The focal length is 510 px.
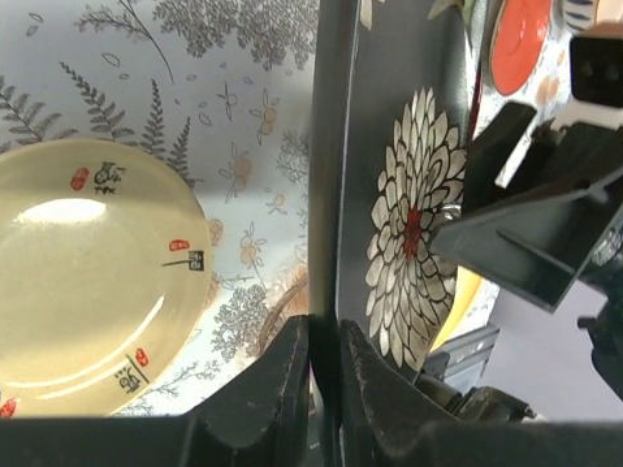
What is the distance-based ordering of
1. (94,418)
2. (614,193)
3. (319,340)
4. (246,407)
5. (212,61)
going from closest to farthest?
(94,418) → (246,407) → (319,340) → (614,193) → (212,61)

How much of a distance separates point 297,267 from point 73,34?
217 mm

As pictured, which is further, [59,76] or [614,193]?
[614,193]

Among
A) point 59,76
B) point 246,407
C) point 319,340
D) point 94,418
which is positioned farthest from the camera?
point 59,76

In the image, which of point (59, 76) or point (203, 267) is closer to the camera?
point (59, 76)

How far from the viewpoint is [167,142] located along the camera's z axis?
0.271 m

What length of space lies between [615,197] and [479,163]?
8.0 cm

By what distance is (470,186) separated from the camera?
0.304 m

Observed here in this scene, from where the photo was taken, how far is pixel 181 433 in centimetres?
3.6

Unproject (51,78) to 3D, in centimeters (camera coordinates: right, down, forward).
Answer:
(-10.9, -6.5, 22.0)

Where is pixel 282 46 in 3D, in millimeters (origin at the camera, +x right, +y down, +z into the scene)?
(-17, -110, 308)

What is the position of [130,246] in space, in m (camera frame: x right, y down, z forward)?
(-0.094, 0.007, 0.269)

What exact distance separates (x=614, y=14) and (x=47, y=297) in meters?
0.653

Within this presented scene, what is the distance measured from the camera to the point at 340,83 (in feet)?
0.377

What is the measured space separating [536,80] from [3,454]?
0.684 m

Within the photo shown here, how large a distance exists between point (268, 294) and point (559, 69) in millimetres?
530

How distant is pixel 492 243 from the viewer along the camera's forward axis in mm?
242

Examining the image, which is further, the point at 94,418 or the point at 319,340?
the point at 319,340

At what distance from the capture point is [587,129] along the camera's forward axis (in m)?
0.283

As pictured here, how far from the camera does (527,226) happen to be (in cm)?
24.4

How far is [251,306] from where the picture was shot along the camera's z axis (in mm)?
362

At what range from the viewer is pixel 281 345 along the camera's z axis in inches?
4.52

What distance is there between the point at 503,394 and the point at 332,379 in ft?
1.621
